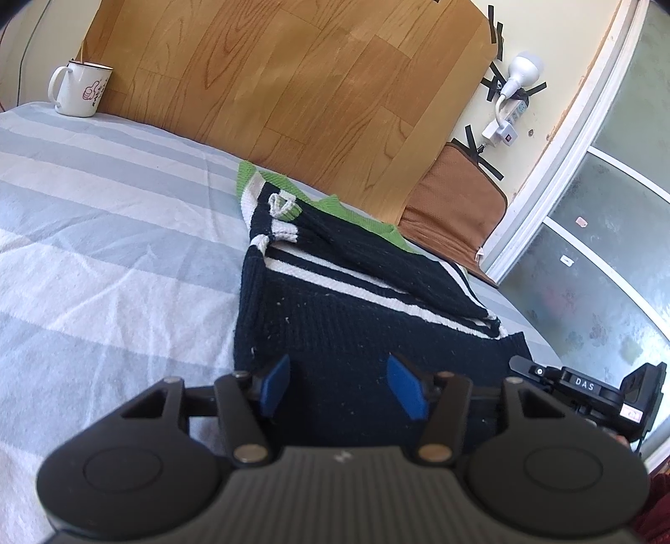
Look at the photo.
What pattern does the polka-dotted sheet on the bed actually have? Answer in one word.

Striped

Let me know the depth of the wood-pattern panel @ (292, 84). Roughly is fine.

approximately 447 millimetres

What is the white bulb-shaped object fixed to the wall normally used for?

Lighting a room

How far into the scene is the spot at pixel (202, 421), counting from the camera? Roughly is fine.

approximately 111 millimetres

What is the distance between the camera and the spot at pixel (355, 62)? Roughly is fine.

approximately 455 millimetres

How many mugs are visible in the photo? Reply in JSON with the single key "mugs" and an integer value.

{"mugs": 1}

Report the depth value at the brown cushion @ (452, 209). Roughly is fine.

approximately 726 millimetres

